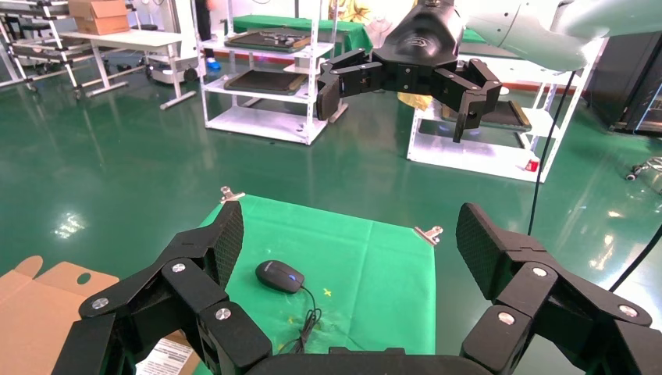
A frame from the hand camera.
Check the length of the black mouse.
=> Roughly 10.2 centimeters.
Would a 12 centimeters slot accommodate the black mouse widthwise?
=> Yes
